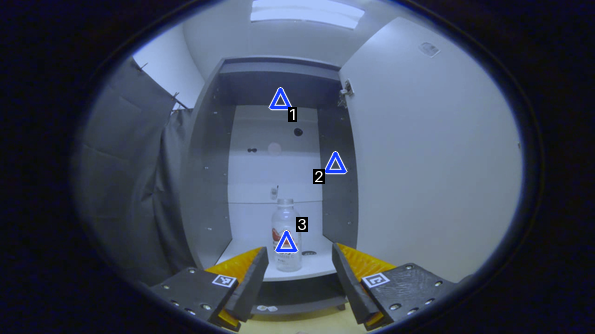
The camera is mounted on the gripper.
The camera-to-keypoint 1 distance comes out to 54.2 cm.
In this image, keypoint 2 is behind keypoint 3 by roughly 18.1 cm.
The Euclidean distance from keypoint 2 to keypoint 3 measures 30.5 cm.
